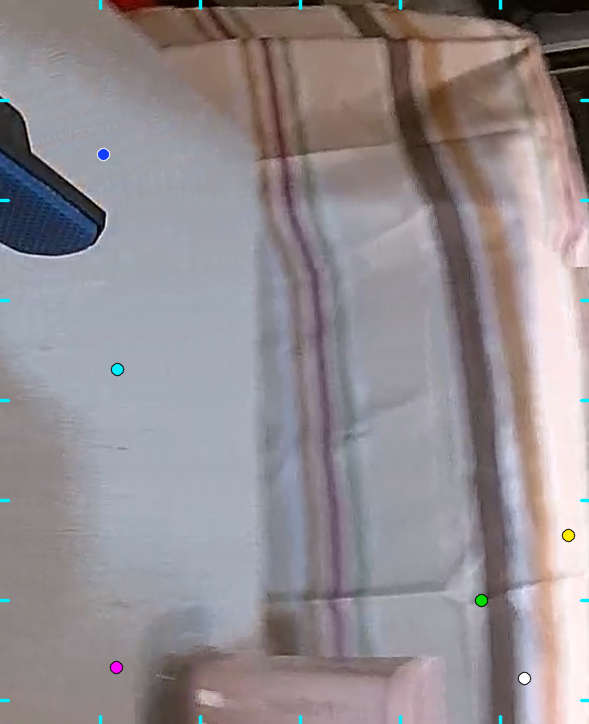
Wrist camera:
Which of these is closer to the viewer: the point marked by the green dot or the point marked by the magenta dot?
The point marked by the magenta dot
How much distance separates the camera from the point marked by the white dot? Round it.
About 45 centimetres
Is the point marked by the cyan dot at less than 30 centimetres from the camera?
No
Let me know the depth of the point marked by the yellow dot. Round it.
About 50 centimetres
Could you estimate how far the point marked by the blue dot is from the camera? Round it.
About 39 centimetres
